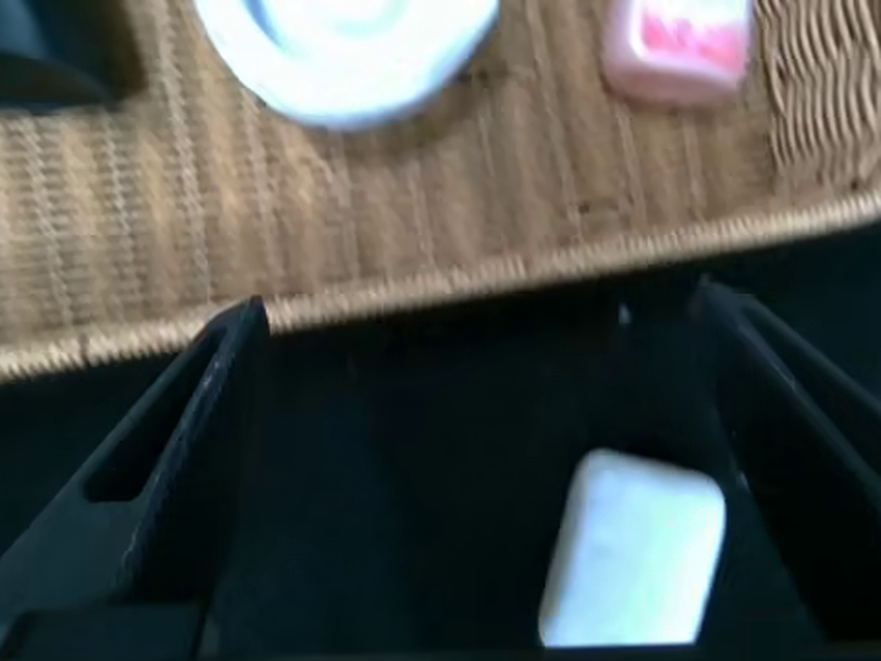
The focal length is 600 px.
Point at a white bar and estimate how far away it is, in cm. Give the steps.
Position in the image: (632, 549)
Edges: (557, 542), (713, 581)
Apparent size = √((713 - 557)² + (581 - 542)²) = 161 px
True size ≈ 6.3 cm
Distance from the camera = focal length × true size / apparent size = 600 × 6.3 / 161 = 23.5 cm
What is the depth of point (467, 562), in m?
0.247
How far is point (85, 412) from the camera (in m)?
0.232
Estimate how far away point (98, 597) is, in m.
0.062
